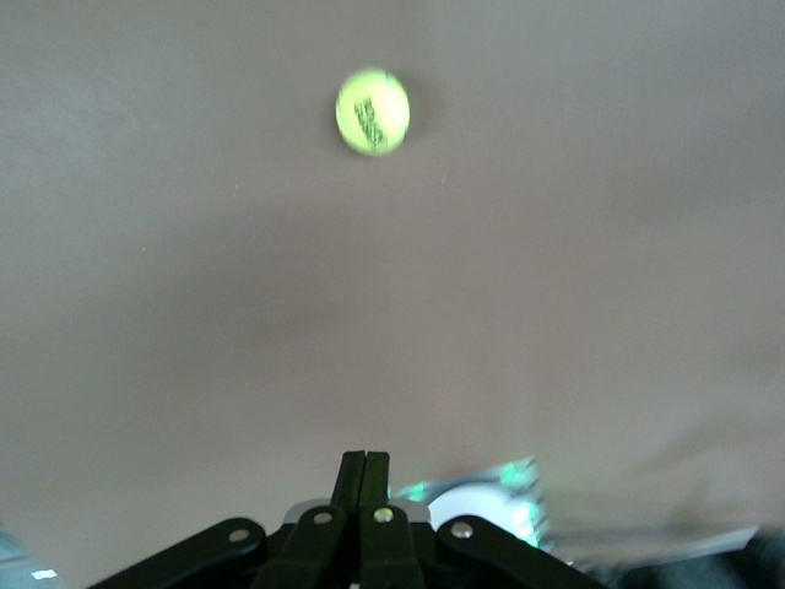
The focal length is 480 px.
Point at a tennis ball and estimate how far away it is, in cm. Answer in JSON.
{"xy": [372, 104], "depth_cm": 42.0}
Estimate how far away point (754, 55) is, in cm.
45.5
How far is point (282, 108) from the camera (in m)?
0.465
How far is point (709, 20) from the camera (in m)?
0.441
